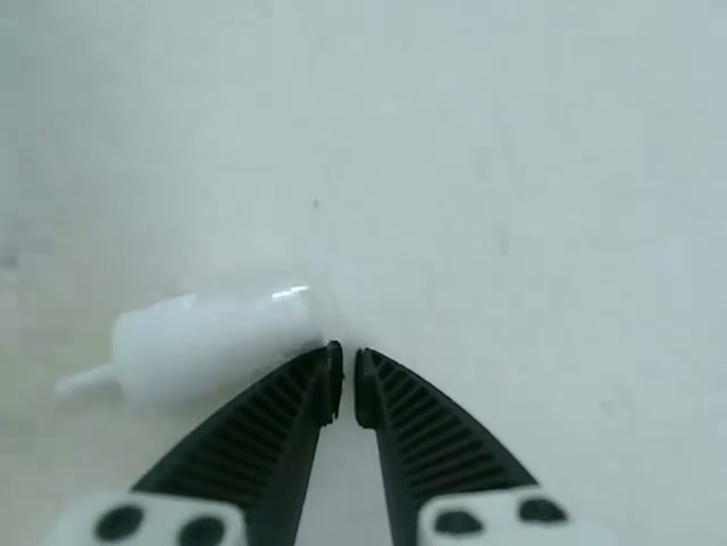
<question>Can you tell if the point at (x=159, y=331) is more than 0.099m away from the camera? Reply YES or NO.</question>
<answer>YES</answer>
